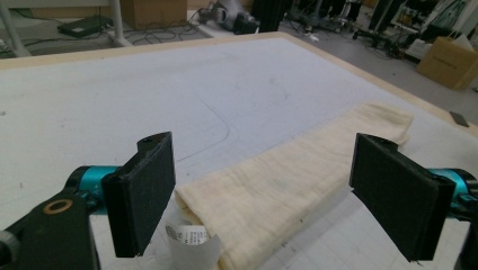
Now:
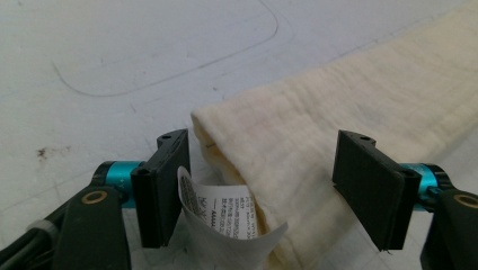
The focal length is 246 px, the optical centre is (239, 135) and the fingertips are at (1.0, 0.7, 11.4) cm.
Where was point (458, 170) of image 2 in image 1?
[340, 215]
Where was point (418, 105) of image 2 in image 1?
[307, 177]
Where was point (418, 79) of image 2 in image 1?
[309, 161]
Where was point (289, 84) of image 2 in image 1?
[231, 170]
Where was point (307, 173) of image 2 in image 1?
[241, 219]
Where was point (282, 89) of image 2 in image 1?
[227, 172]
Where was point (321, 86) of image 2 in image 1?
[251, 169]
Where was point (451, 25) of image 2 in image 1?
[335, 126]
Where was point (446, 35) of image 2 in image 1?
[331, 133]
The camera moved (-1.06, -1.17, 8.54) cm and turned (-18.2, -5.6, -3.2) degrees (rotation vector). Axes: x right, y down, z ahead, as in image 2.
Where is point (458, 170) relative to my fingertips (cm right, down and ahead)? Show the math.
Match in image 1: (340, 215)
Lens distortion: small
Corrected for the turn = (340, 215) rotated by (18.2, 5.6, 3.2) degrees = (361, 142)
Parallax in x = 361 - 458 = -97 px
Pixels from centre = 361 - 239 = 122 px
Depth = (focal length * move right - pixels from centre * move ahead) / parallax = (246 * (-1.06) - 122 * 8.54) / (-97) = (-260.76 - 1041.88) / (-97) = -1302.64 / (-97) = 13.4 cm
Right of the camera ~ 12.1 cm
Down from the camera ~ 2.0 cm
Offset = (right, down, depth) - fingertips = (12.1, 2.0, 13.4) - (1.0, 0.7, 11.4) = (11.1, 1.3, 2.0) cm
Is that point where the fingertips would close? no
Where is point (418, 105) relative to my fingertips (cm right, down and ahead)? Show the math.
Match in image 1: (307, 177)
Lens distortion: small
Corrected for the turn = (307, 177) rotated by (18.2, 5.6, 3.2) degrees = (333, 103)
Parallax in x = 333 - 418 = -85 px
Pixels from centre = 333 - 239 = 94 px
Depth = (focal length * move right - pixels from centre * move ahead) / parallax = (246 * (-1.06) - 94 * 8.54) / (-85) = (-260.76 - 802.76) / (-85) = -1063.52 / (-85) = 12.5 cm
Right of the camera = (x - centre x) * depth / focal length = (418 - 239) * 12.5 / 246 = 9.1 cm
Down from the camera = (y - centre y) * depth / focal length = (105 - 135) * 12.5 / 246 = -1.5 cm
Offset = (right, down, depth) - fingertips = (9.1, -1.5, 12.5) - (1.0, 0.7, 11.4) = (8.1, -2.2, 1.1) cm
Is that point where the fingertips would close? no
